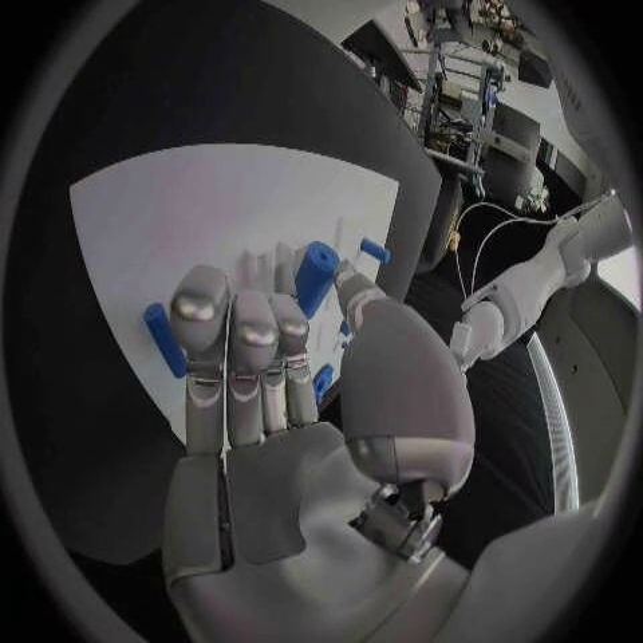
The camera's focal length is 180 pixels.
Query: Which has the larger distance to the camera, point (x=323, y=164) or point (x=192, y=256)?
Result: Point (x=323, y=164).
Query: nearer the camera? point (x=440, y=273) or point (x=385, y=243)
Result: Point (x=385, y=243).
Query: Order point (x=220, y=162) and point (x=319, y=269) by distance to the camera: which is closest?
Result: Point (x=220, y=162).
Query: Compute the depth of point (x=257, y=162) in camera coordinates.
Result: 10.8 cm.
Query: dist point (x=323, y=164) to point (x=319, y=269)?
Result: 8.5 cm.
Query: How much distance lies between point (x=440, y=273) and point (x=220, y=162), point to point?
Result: 312.9 cm.
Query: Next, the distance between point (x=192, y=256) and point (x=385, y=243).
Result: 31.6 cm.
